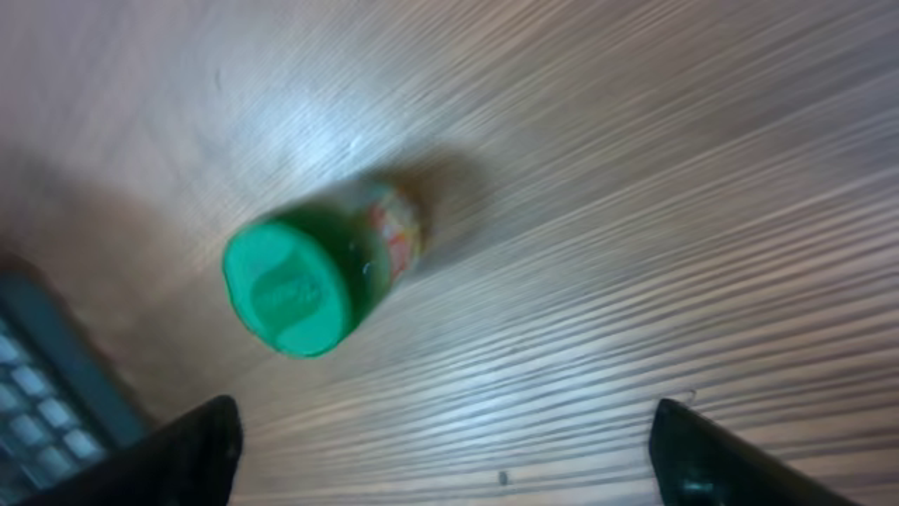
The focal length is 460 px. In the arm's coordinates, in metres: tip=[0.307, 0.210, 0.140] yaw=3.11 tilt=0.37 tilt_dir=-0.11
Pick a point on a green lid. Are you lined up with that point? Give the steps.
Green lid: pixel (283, 274)
Where the gripper would land: (557, 212)
Offset right in the picture ~ -0.097 m
Offset up in the picture ~ -0.013 m
Picture right, in the arm's axes = (cos(yaw), sin(yaw)) = (cos(3.11), sin(3.11)) = (-1.000, 0.032)
Picture up, in the arm's axes = (-sin(yaw), cos(yaw)) = (-0.032, -1.000)
Move = offset right * picture right + offset up * picture up = -0.097 * (-1.000, 0.032) + (-0.013) * (-0.032, -1.000) = (0.097, 0.010) m
New position = tip + move = (0.307, 0.210) + (0.097, 0.010) = (0.404, 0.220) m
Distance to move = sqrt(0.097**2 + 0.010**2) = 0.098 m
Lined up (within 0.02 m)? 0.098 >= 0.02, so no
